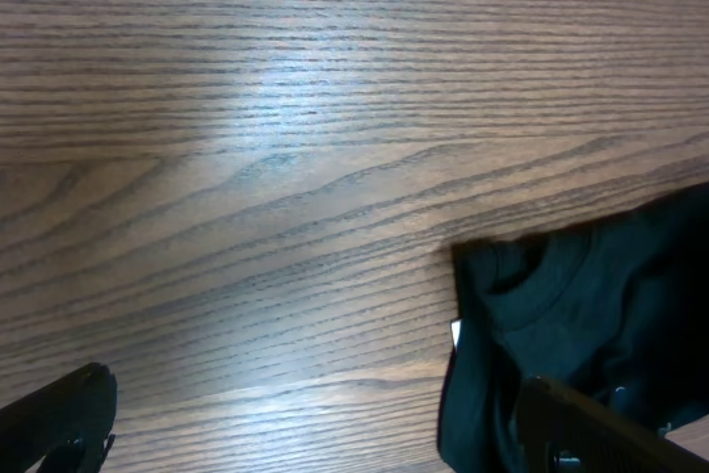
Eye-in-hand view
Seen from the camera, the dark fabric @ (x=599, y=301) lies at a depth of 10.5 inches.
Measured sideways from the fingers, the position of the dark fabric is 6.9 inches to the right.
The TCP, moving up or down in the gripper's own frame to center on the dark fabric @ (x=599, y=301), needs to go 3.2 inches down.
